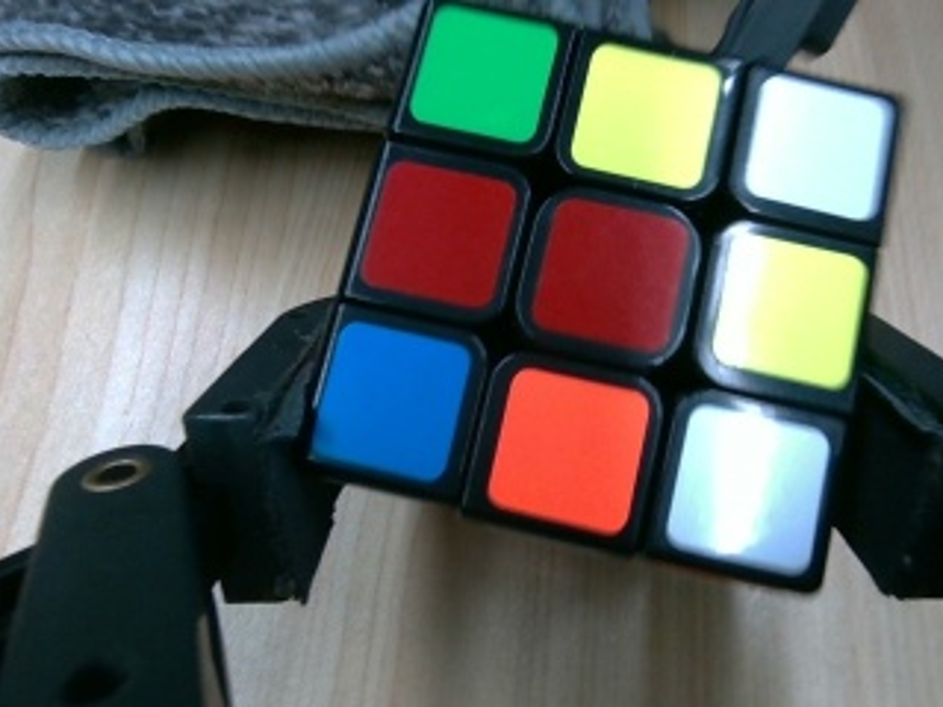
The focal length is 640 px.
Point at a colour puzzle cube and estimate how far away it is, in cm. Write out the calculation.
Location: (590, 360)
Edges: (358, 237), (859, 346)
Apparent span = sqrt((859 - 358)^2 + (346 - 237)^2) = 513 px
Physical span ≈ 5.2 cm
Distance from the camera = focal length * physical span / apparent span = 640 * 5.2 / 513 = 6.5 cm
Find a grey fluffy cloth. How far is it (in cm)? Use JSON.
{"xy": [83, 66], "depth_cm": 11.3}
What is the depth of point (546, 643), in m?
0.11
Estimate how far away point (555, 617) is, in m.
0.11
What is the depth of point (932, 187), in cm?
15.1
